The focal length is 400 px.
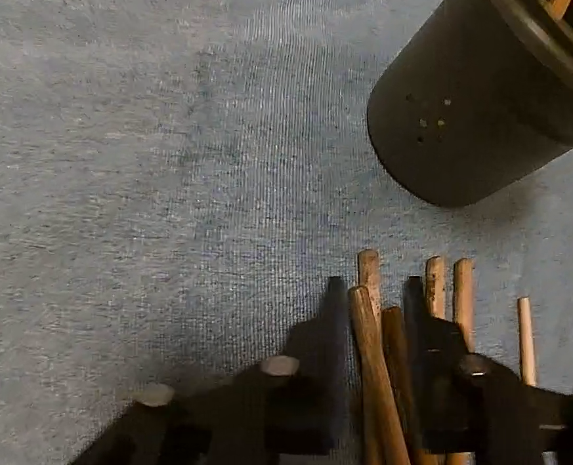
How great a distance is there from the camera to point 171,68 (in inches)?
5.86

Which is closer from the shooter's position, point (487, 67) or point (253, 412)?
point (253, 412)

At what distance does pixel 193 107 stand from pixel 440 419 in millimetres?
132

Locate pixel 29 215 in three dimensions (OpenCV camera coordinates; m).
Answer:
(-0.093, -0.003, 0.122)

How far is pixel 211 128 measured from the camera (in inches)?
5.80

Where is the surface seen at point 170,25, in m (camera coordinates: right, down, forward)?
(-0.054, -0.087, 0.154)

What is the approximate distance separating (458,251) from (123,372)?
13.8 cm

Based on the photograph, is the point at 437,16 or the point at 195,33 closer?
the point at 437,16

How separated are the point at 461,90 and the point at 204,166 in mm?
92

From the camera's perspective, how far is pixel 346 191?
15.4 cm

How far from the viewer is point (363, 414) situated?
0.132 meters

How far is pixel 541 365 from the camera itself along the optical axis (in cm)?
15.5

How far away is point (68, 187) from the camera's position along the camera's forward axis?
0.128 m

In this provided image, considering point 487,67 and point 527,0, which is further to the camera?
point 487,67

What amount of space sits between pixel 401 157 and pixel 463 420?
4.20 inches

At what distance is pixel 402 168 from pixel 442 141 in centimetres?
2.6

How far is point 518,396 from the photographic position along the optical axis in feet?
0.216

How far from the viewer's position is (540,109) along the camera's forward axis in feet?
0.300

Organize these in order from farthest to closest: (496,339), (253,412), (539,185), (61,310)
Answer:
1. (539,185)
2. (496,339)
3. (61,310)
4. (253,412)

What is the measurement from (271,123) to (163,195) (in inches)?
1.99

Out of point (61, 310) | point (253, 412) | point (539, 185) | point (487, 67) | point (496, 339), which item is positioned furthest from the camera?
point (539, 185)

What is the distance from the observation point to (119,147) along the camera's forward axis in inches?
5.37

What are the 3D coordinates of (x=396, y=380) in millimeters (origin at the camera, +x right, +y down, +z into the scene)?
(37, 54, 134)
